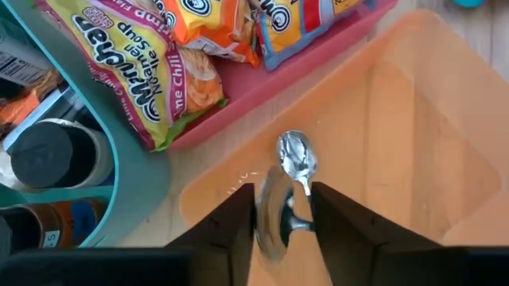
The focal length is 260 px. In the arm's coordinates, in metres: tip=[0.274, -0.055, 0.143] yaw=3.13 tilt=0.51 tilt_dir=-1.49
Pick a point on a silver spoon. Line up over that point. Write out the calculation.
Silver spoon: pixel (293, 162)
Going straight down, the gripper lands at: (275, 188)
Offset right in the picture: about 0.016 m
Offset up in the picture: about 0.024 m
Picture right, in the arm's axes = (cos(yaw), sin(yaw)) = (cos(3.13), sin(3.13)) = (-1.000, 0.012)
Picture up, in the arm's axes = (-sin(yaw), cos(yaw)) = (-0.012, -1.000)
Move = offset right * picture right + offset up * picture up = 0.016 * (-1.000, 0.012) + 0.024 * (-0.012, -1.000) = (-0.016, -0.024) m
New position = tip + move = (0.274, -0.055) + (-0.016, -0.024) = (0.258, -0.079) m
Length of the move = sqrt((-0.016)^2 + (-0.024)^2) = 0.029 m
Lined up before the move (within 0.02 m)? 0.029 >= 0.02, so no
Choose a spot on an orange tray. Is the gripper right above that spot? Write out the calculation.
Orange tray: pixel (414, 135)
Going straight down, the gripper lands at: (275, 188)
Offset right in the picture: about 0.132 m
Offset up in the picture: about 0.050 m
Picture right, in the arm's axes = (cos(yaw), sin(yaw)) = (cos(3.13), sin(3.13)) = (-1.000, 0.012)
Picture up, in the arm's axes = (-sin(yaw), cos(yaw)) = (-0.012, -1.000)
Move = offset right * picture right + offset up * picture up = 0.132 * (-1.000, 0.012) + 0.050 * (-0.012, -1.000) = (-0.133, -0.048) m
New position = tip + move = (0.274, -0.055) + (-0.133, -0.048) = (0.141, -0.103) m
Length of the move = sqrt((-0.133)^2 + (-0.048)^2) = 0.141 m
Lined up (within 0.02 m)? 0.141 >= 0.02, so no
